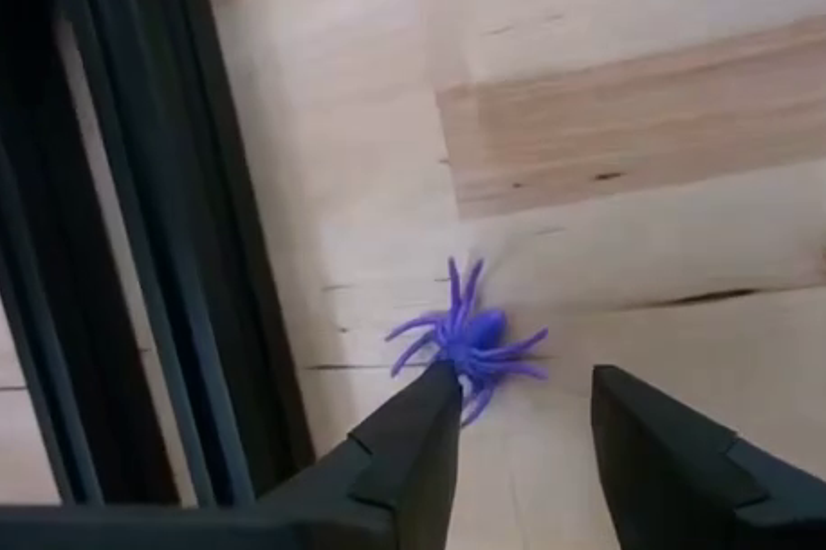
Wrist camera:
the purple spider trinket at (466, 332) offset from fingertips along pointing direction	1.1cm
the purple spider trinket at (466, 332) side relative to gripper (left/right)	Left
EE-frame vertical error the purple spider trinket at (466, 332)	0.8cm up
